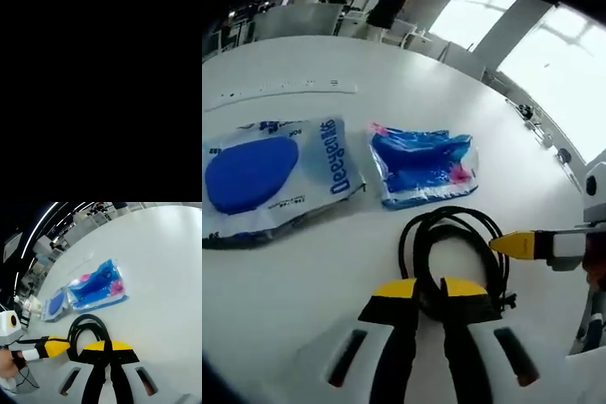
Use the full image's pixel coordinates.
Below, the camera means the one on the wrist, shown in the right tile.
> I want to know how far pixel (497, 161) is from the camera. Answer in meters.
0.297 m.
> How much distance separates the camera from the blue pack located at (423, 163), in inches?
About 7.5 in from the camera.
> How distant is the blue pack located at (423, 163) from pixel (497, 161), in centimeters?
Approximately 18.9 cm.
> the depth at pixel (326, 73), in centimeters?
It's about 24.8 cm away.
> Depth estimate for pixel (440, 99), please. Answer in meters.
Somewhere near 0.354 m.
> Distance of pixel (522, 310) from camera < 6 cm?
no
